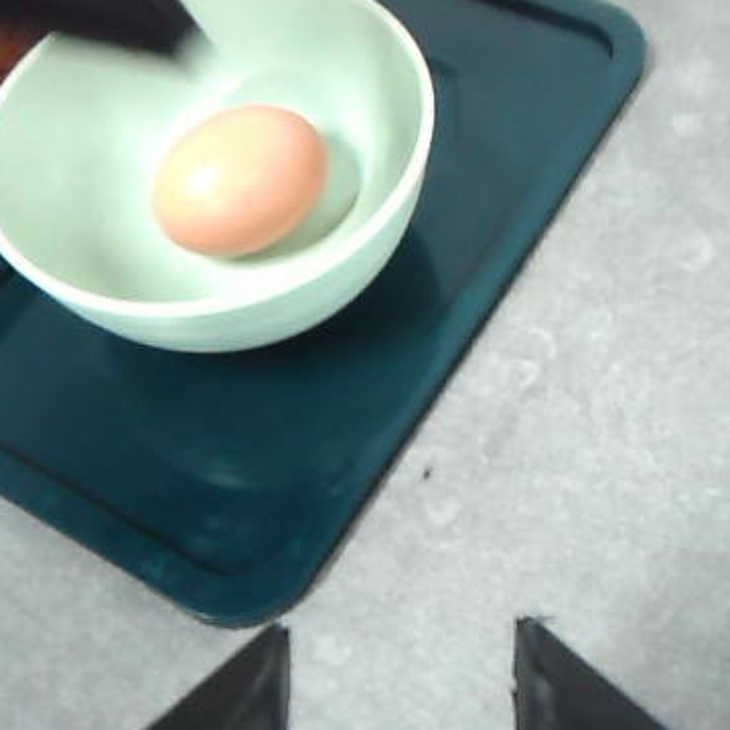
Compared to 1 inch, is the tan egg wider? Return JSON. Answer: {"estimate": true}
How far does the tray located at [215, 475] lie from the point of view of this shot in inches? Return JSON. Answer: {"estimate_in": 11.0}
